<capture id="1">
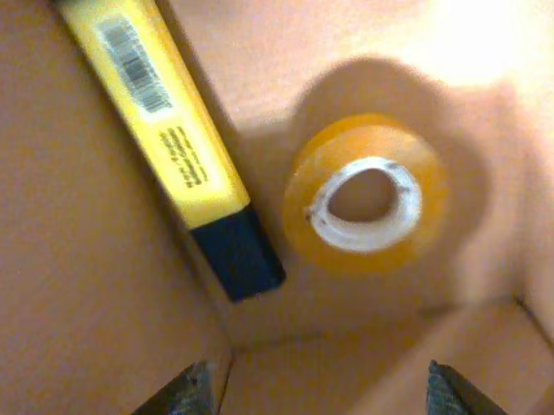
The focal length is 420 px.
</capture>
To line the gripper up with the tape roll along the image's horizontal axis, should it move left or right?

right

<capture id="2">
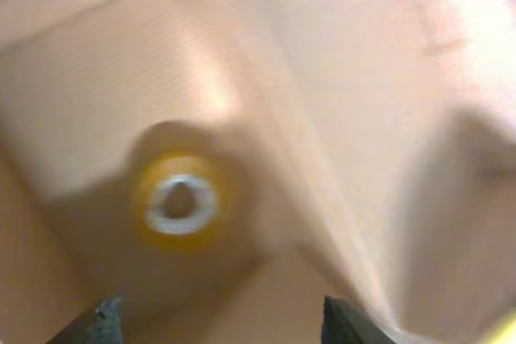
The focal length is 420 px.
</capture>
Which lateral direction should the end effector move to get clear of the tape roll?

right

